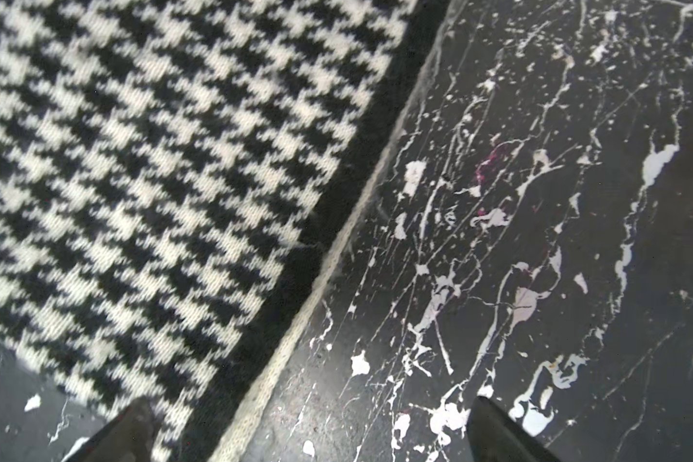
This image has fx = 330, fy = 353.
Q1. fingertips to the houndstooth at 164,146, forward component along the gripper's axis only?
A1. 4.2 in.

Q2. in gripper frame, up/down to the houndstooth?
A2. Up: 1.9 in.

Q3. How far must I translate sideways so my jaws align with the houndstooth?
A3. Left: 3.1 in.

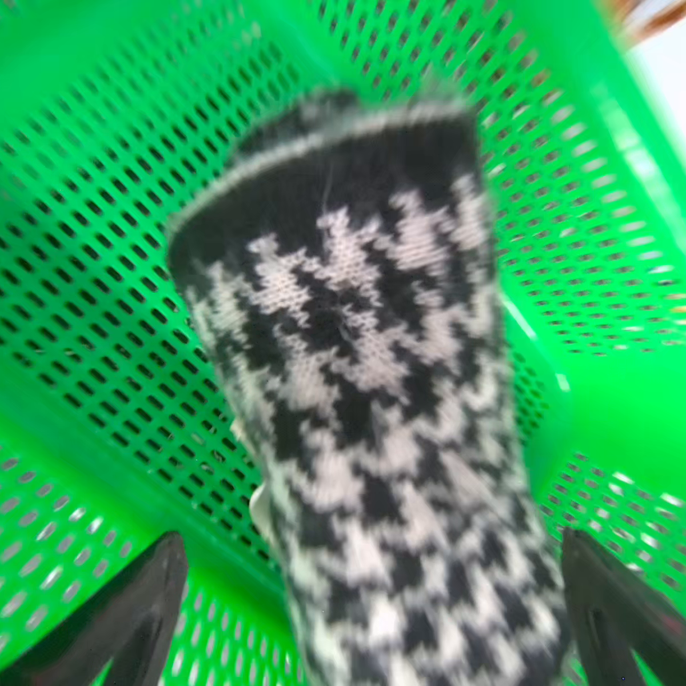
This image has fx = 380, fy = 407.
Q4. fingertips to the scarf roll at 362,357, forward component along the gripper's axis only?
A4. 1.2 in.

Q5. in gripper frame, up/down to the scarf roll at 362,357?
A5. Up: 1.4 in.

